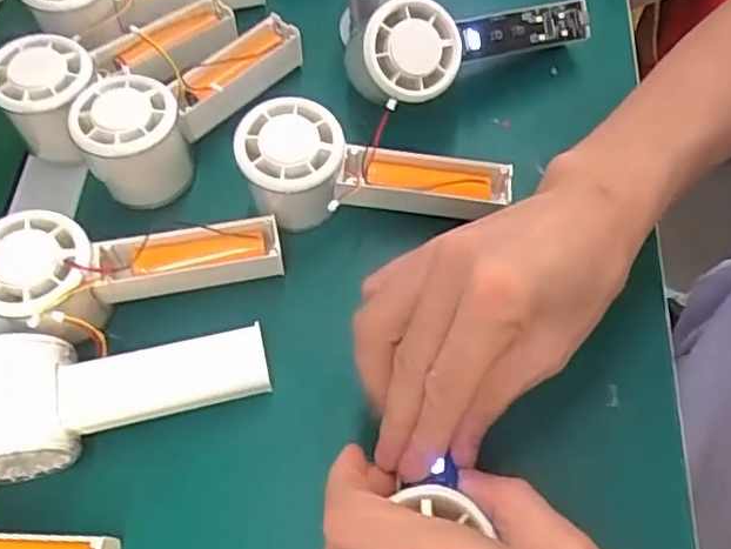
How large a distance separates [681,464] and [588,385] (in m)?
0.06

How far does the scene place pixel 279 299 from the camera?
38.5cm

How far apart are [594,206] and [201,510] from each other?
249mm

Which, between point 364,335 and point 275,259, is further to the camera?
point 275,259

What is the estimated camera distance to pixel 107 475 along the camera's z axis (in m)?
0.36

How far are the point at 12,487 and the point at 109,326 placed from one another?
0.298 feet

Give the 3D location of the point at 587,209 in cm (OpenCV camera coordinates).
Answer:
(9.7, -2.8, 29.0)

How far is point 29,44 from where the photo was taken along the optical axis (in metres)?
0.40

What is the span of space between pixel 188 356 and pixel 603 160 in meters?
0.22

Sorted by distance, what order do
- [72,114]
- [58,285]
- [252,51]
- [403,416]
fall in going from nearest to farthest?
[403,416]
[58,285]
[72,114]
[252,51]

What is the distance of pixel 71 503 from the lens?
0.35m

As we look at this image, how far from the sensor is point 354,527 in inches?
9.33

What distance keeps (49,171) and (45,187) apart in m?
0.01

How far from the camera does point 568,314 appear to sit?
0.916 ft

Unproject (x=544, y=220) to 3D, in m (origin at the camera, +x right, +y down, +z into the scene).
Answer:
(0.077, -0.023, 0.285)

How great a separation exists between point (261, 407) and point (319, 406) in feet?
0.10

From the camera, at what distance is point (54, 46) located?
1.304ft

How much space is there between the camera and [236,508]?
36.1cm

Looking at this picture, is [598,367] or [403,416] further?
[598,367]

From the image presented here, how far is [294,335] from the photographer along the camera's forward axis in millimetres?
380

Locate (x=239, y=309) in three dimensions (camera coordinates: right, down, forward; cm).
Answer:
(-7.1, 2.0, 38.3)

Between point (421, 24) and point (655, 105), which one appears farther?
point (421, 24)

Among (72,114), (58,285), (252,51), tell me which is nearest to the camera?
(58,285)
